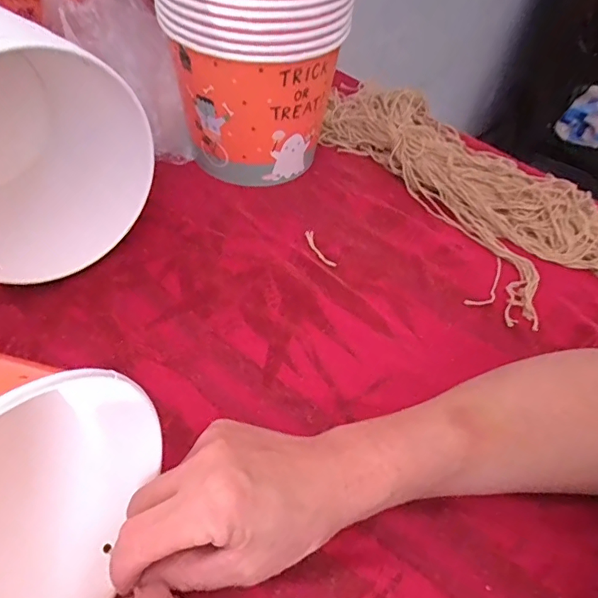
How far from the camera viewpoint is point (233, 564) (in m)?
0.235

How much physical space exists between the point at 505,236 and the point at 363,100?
23.5 cm

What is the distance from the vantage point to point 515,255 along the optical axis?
0.445 meters

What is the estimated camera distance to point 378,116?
52.2 centimetres

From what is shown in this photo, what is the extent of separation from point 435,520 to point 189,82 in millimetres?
383

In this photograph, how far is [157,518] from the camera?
0.223 metres

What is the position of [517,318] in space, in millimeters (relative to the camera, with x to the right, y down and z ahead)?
(178, 16, 399)

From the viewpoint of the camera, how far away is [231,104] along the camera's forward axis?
41.5 cm

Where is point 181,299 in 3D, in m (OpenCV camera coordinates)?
(-0.093, 0.000, 0.389)

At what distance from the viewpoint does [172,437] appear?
1.027ft

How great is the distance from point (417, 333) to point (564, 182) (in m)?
0.216

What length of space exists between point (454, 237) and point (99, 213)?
312 mm

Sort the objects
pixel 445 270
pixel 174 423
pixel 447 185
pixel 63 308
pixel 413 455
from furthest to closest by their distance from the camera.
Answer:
pixel 447 185 → pixel 445 270 → pixel 63 308 → pixel 174 423 → pixel 413 455

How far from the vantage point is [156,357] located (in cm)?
35.1

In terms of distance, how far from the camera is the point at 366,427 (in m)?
0.287

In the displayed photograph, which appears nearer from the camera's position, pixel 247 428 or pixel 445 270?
pixel 247 428

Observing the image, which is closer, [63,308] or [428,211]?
[63,308]

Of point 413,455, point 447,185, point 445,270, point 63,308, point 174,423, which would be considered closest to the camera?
point 413,455

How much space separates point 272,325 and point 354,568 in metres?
0.173

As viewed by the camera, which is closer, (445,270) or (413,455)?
(413,455)

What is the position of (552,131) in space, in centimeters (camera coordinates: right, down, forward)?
(85.1, -56.0, 164.2)

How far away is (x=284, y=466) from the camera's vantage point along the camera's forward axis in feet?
0.828

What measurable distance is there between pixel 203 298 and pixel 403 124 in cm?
29.2
